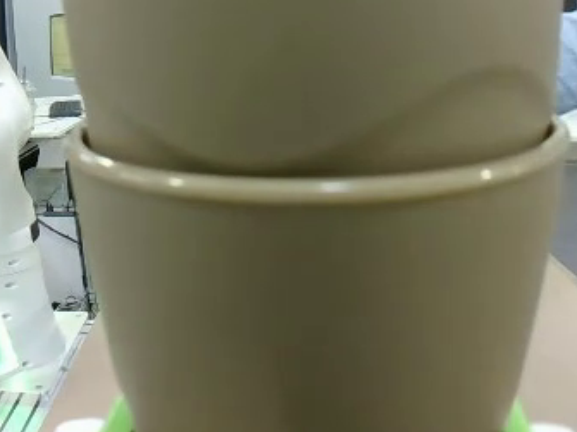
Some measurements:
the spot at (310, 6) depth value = 60 mm
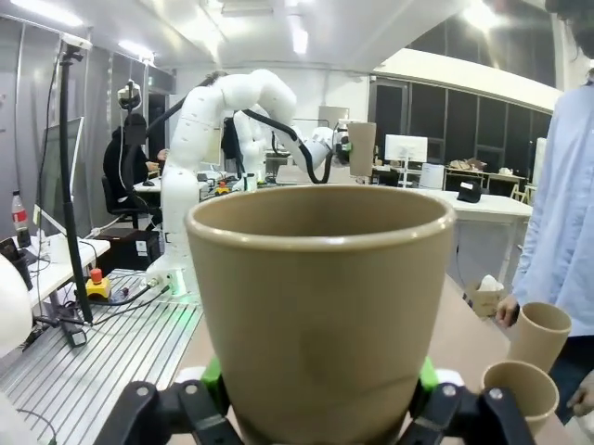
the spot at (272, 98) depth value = 1047 mm
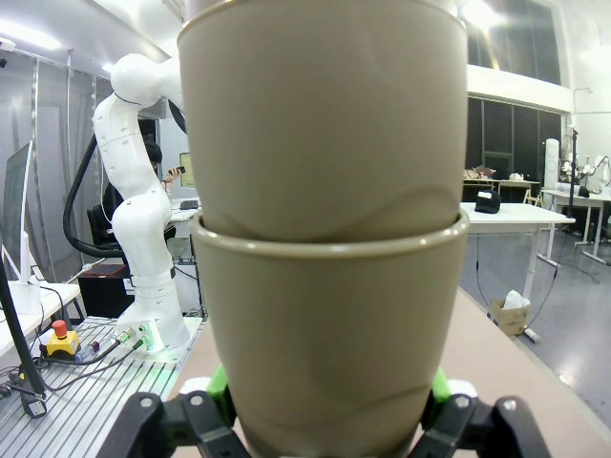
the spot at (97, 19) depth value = 2202 mm
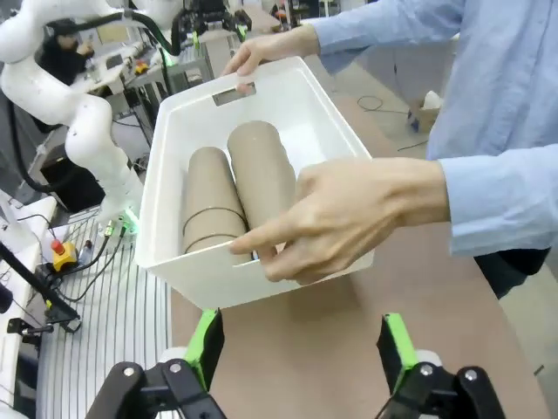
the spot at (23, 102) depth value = 522 mm
